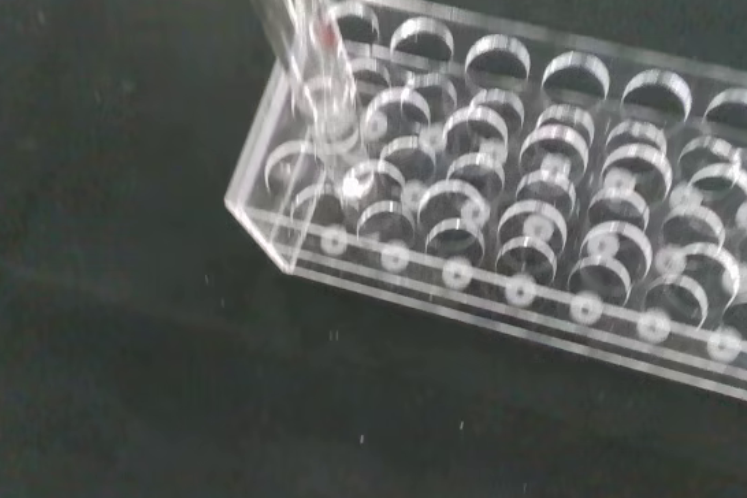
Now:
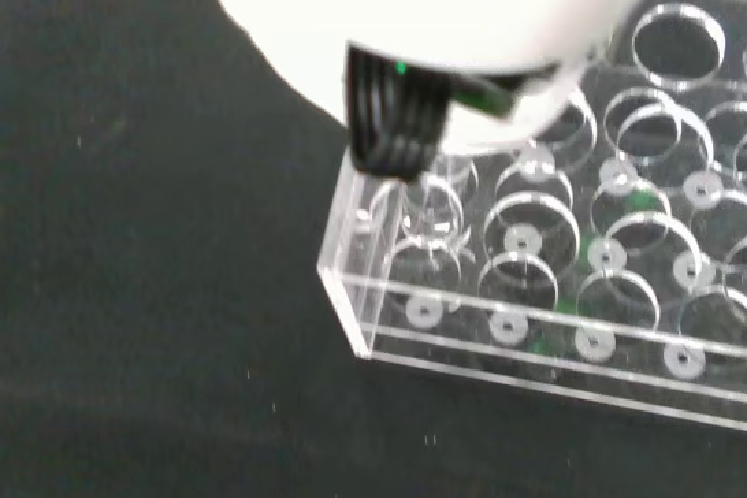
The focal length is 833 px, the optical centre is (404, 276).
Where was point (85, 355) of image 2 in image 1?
[90, 256]
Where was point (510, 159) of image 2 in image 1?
[416, 132]
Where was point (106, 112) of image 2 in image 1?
[118, 75]
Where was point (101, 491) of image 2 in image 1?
[94, 353]
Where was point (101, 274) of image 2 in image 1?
[106, 197]
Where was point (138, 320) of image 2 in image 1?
[130, 234]
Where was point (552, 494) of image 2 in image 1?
[414, 381]
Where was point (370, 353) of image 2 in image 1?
[291, 270]
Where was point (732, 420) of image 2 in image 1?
[552, 339]
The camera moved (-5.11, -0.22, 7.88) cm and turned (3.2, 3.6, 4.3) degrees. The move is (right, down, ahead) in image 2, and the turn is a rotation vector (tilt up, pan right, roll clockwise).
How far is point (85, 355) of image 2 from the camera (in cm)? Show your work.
Match in image 1: (90, 256)
Lens distortion: small
With the camera's turn undone = (90, 256) rotated by (-3.2, -3.6, -4.3) degrees = (29, 329)
Disparity in x = 29 - 85 = -56 px
Pixels from centre = 29 - 404 = -375 px
Depth = (focal length · move right - pixels from centre · move ahead) / disparity = (833 · (-5.11) - (-375) · 7.88) / (-56) = (-4256.63 - (-2955)) / (-56) = -1301.63 / (-56) = 23.2 cm
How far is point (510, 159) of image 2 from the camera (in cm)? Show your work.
Match in image 1: (416, 132)
Lens distortion: small
With the camera's turn undone = (416, 132) rotated by (-3.2, -3.6, -4.3) degrees = (355, 181)
Disparity in x = 355 - 510 = -155 px
Pixels from centre = 355 - 404 = -49 px
Depth = (focal length · move right - pixels from centre · move ahead) / disparity = (833 · (-5.11) - (-49) · 7.88) / (-155) = (-4256.63 - (-386.12)) / (-155) = -3870.51 / (-155) = 25.0 cm
